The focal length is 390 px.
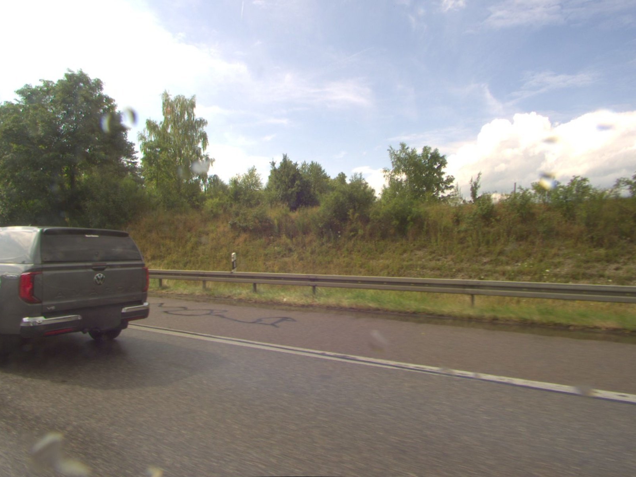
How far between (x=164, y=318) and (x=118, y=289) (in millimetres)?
3156

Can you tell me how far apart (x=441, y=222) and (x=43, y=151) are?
2690 centimetres

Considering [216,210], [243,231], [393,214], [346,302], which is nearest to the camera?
[346,302]

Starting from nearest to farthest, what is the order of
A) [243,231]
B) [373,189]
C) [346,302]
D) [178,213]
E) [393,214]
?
[346,302] → [393,214] → [373,189] → [243,231] → [178,213]

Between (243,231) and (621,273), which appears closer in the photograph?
(621,273)

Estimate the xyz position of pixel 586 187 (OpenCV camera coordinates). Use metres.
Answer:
(10.49, -1.90, 15.95)

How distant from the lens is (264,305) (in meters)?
10.6

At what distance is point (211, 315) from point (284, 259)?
9652 mm

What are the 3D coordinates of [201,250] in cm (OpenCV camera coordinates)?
(-631, 62, 2071)

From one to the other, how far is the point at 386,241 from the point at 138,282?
13.3 meters

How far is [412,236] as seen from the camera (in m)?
17.1

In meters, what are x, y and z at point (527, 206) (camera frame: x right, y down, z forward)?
(8.25, -1.22, 15.96)

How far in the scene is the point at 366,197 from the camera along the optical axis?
19364 mm

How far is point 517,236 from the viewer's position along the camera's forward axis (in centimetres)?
1549

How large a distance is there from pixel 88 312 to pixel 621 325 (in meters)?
8.79

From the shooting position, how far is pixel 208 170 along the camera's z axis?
167 feet

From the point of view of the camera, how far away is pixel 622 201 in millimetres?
15544

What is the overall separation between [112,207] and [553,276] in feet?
75.1

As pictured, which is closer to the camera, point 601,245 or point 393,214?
point 601,245

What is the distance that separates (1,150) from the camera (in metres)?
23.8

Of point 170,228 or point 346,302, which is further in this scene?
point 170,228

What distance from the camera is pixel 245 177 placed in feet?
145

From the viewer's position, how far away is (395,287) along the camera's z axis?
375 inches
